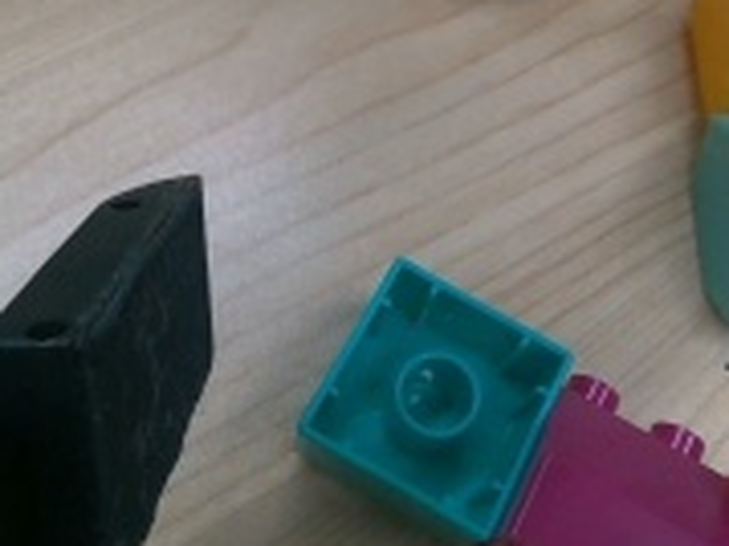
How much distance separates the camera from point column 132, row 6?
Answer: 178 millimetres or so.
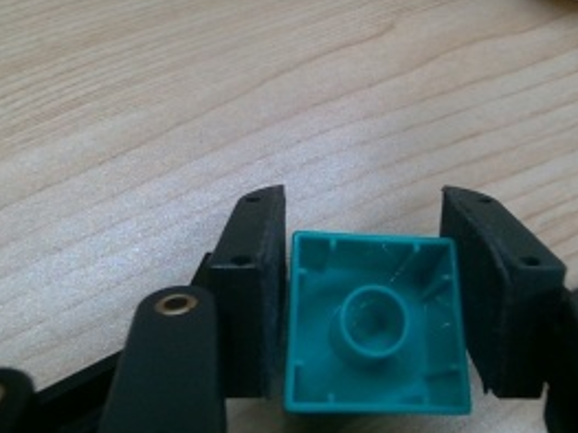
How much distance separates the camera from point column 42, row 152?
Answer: 122 millimetres or so.
